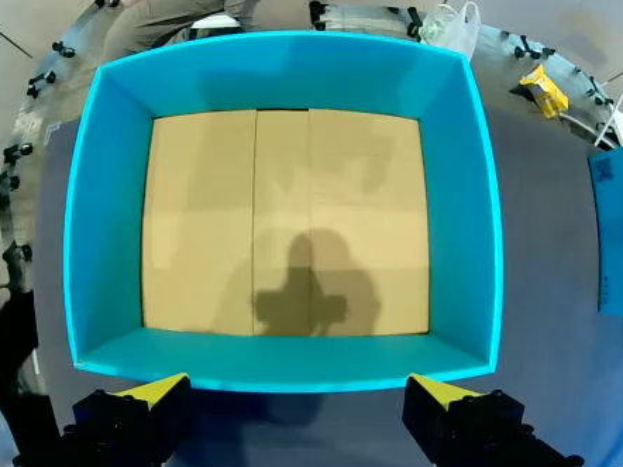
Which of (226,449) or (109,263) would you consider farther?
(226,449)

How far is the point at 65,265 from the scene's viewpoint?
194 mm

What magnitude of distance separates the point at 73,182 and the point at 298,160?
24.7 cm

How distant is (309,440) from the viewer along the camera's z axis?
0.316 metres

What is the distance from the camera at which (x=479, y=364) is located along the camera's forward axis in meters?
0.203

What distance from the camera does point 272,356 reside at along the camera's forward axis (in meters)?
0.254

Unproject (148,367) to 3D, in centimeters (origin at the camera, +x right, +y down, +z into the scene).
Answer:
(-13.3, 10.6, 19.8)

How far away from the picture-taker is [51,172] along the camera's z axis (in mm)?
343

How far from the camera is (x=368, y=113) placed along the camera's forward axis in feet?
1.182

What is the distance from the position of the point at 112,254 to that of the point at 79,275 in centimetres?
6.0

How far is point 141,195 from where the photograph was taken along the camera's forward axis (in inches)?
13.06

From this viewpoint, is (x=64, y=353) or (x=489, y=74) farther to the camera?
(x=489, y=74)

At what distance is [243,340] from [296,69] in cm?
29.4

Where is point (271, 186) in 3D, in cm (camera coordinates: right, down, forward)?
(-4.7, -5.5, 34.5)

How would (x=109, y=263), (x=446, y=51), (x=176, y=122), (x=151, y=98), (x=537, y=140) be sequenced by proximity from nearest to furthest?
(x=446, y=51) < (x=109, y=263) < (x=151, y=98) < (x=176, y=122) < (x=537, y=140)

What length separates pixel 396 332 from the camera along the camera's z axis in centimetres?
33.3

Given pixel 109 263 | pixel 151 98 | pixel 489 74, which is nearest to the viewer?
pixel 109 263

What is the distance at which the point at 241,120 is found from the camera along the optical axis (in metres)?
0.352

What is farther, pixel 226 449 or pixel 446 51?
pixel 226 449

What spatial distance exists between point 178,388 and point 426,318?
320 mm

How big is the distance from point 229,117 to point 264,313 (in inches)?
9.72

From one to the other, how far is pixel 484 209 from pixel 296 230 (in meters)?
0.203

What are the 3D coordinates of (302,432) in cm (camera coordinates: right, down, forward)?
(-1.0, 25.0, 31.7)
